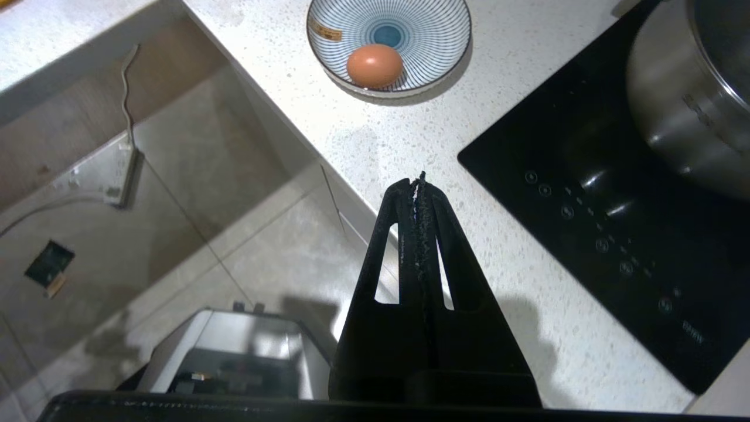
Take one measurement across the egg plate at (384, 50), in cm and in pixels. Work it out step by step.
Physical span ≈ 16.9 cm
Endpoints: (312, 50), (466, 50)
Span in the image = 466 − 312 = 154 px
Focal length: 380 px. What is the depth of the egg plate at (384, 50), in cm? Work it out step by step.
Distance = focal length × physical span / span in the image = 380 × 16.9 / 154 = 41.7 cm
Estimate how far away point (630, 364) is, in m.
0.339
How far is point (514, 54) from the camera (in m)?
0.439
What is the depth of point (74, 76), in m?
0.456
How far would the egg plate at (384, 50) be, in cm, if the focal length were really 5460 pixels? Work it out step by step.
Distance = focal length × physical span / span in the image = 5460 × 16.9 / 154 = 599.2 cm
